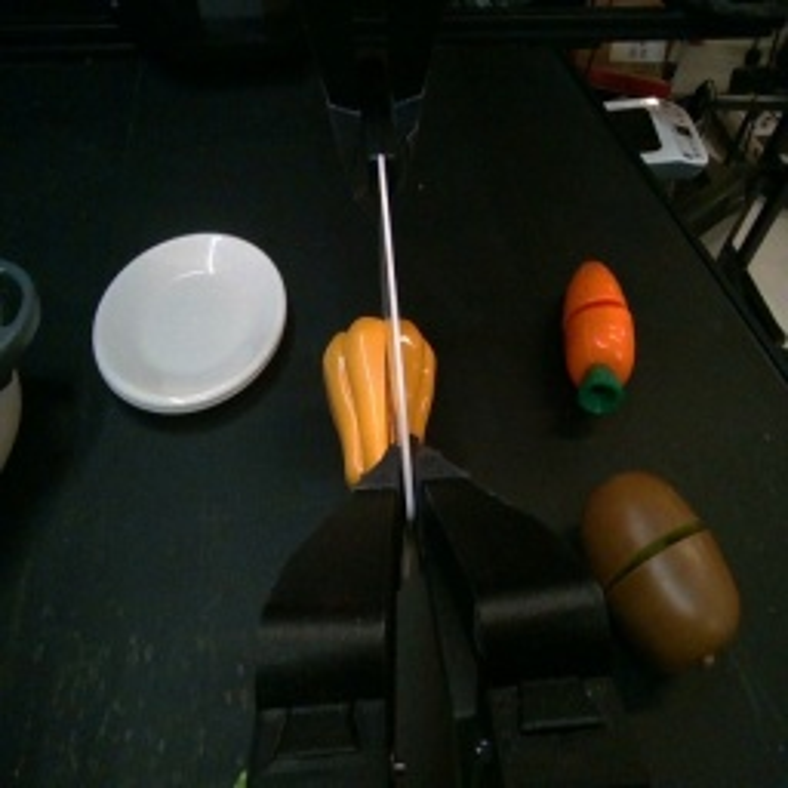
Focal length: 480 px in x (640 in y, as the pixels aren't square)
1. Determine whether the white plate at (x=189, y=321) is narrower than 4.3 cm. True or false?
false
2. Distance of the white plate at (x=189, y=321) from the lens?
28.5 cm
